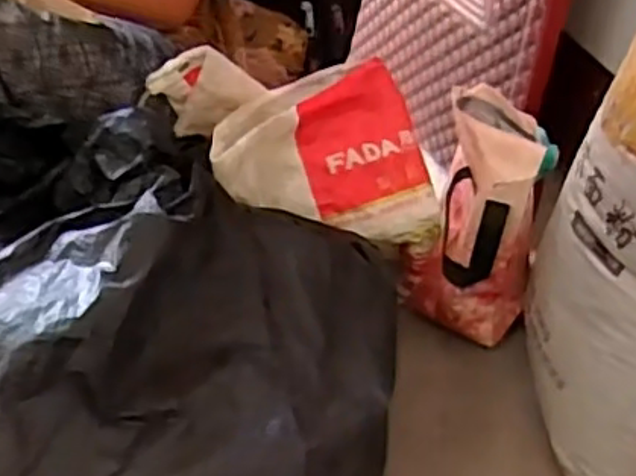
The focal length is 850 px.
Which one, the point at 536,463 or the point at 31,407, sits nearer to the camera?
the point at 31,407

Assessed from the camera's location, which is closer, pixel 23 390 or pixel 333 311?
pixel 23 390

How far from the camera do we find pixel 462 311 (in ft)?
3.40

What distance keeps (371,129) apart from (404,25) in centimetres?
45.7

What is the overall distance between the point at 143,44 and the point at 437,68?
53.8 cm

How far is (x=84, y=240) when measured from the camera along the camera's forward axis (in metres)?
0.66

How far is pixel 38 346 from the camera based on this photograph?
23.40 inches

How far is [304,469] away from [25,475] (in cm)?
20.3

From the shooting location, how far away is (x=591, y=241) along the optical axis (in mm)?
826

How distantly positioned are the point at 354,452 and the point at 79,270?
10.20 inches

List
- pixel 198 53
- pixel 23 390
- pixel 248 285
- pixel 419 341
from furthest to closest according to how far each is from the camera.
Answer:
pixel 419 341 → pixel 198 53 → pixel 248 285 → pixel 23 390

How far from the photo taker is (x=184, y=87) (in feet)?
2.97

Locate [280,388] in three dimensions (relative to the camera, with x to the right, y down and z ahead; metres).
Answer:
(-0.030, 0.119, 0.673)

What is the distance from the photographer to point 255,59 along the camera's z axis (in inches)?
38.83

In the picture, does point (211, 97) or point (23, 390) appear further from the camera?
point (211, 97)

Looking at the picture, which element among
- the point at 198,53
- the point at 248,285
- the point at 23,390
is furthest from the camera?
the point at 198,53

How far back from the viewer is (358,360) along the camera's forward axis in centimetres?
77.8

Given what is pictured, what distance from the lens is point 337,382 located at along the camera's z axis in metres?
0.74

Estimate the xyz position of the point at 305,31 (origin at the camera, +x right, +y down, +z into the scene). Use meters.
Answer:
(-0.015, -0.247, 1.017)

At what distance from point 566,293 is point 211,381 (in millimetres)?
393

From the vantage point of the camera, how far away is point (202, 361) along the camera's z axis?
26.63 inches

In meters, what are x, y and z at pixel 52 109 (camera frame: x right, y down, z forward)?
(-0.273, -0.132, 0.863)

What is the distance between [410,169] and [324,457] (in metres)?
0.40
